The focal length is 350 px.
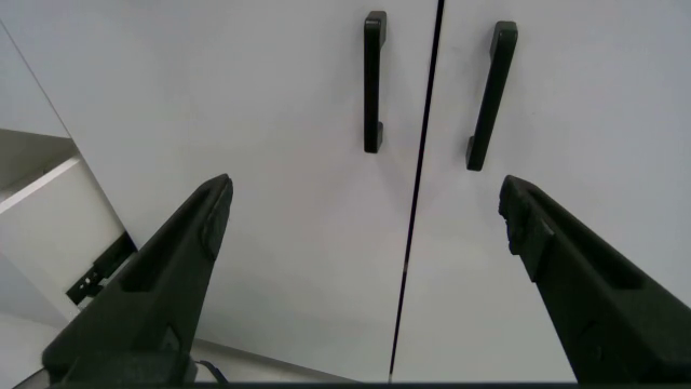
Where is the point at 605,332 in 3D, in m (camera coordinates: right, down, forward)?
(0.056, 0.029, 0.075)

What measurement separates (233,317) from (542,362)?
1.467ft

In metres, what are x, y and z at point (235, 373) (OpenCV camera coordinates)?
(-0.196, 0.327, 0.652)

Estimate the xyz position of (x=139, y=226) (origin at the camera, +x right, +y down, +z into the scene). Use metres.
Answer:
(-0.278, 0.041, 0.485)

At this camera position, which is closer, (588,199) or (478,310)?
(588,199)

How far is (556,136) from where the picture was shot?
0.256 m

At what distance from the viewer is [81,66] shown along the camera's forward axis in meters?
0.334

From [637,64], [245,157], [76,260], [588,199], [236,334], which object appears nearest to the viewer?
[637,64]

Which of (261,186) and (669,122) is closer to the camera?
(669,122)

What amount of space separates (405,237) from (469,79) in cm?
17.0

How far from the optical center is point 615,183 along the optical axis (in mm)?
267

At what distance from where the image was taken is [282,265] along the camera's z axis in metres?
0.447

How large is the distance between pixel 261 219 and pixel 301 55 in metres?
0.200

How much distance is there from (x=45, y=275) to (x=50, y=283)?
0.014 metres

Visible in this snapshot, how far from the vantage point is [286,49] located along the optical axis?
0.268 meters

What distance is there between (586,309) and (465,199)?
0.238 meters

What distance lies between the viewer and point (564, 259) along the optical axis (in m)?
0.091

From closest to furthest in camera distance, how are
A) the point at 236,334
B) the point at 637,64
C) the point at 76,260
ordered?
1. the point at 637,64
2. the point at 76,260
3. the point at 236,334

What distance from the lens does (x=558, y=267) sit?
93 mm

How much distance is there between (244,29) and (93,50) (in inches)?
6.30

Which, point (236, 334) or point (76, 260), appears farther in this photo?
point (236, 334)

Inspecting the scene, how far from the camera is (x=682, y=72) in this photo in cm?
21.3

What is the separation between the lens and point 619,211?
0.281 m
